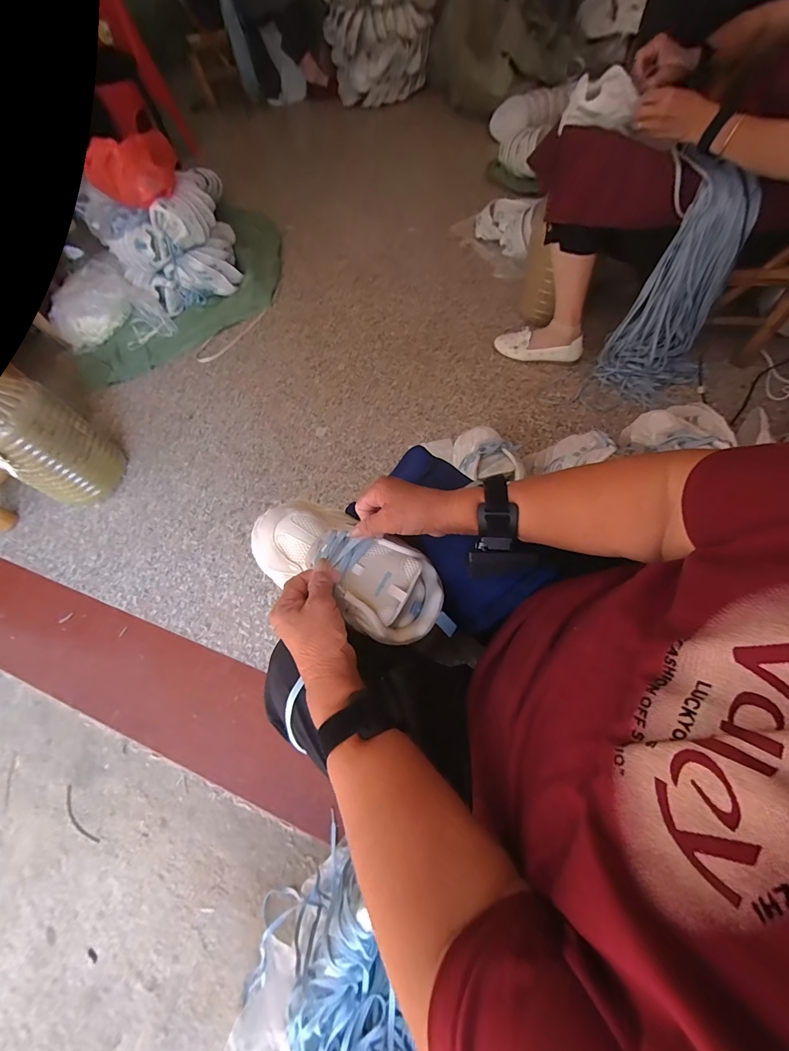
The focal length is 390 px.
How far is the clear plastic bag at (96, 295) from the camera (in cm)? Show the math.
Edge pixels: (57, 332), (125, 279)
Actual span ≈ 29.8 cm
Apparent span = √((125 - 57)² + (332 - 279)²) = 86 px
Distance from the camera = focal length × actual span / apparent span = 390 × 29.8 / 86 = 135.1 cm
